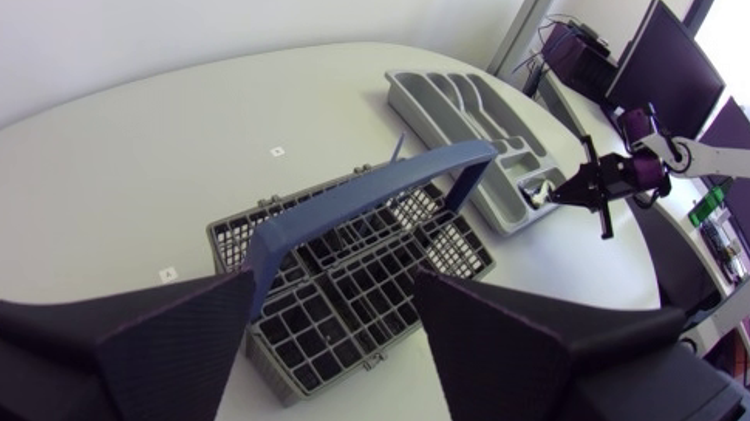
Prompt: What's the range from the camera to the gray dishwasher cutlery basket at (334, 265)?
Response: 26.0 centimeters

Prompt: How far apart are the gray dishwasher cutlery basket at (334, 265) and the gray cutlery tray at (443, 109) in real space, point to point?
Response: 45.9 centimeters

